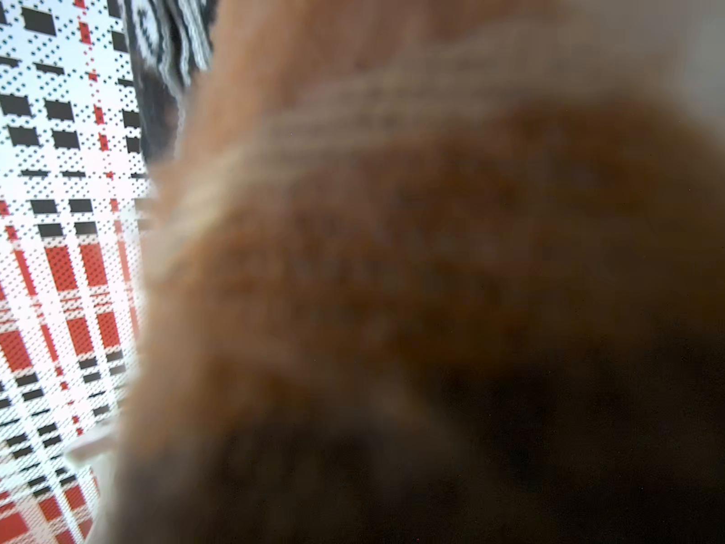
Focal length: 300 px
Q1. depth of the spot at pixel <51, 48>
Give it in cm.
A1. 33.0 centimeters

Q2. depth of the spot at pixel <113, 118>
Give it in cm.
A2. 38.4 centimeters

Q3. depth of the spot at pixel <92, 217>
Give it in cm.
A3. 42.4 centimeters

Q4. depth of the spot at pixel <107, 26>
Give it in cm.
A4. 34.2 centimeters

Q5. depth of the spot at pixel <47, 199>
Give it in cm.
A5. 39.0 centimeters

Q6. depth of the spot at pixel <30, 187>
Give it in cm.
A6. 37.6 centimeters

